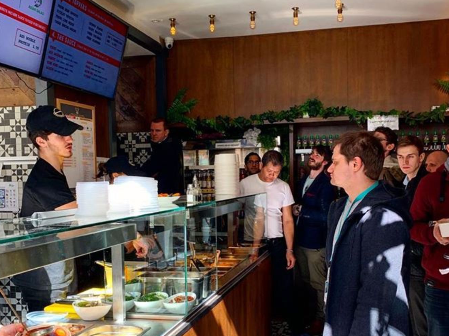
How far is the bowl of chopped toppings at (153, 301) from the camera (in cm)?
254.5
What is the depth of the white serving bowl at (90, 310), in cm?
236.7
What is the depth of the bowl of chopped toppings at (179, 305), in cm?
260.4
